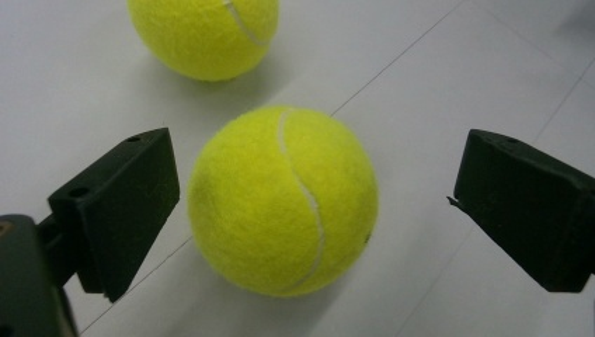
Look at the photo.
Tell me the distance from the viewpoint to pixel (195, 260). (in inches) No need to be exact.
~5 inches
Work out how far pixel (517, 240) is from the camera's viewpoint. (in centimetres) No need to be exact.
~6 centimetres
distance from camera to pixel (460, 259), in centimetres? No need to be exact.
~15 centimetres
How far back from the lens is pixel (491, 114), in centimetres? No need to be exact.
~18 centimetres
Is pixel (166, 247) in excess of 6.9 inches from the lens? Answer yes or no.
No
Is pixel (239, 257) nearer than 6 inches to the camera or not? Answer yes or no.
Yes
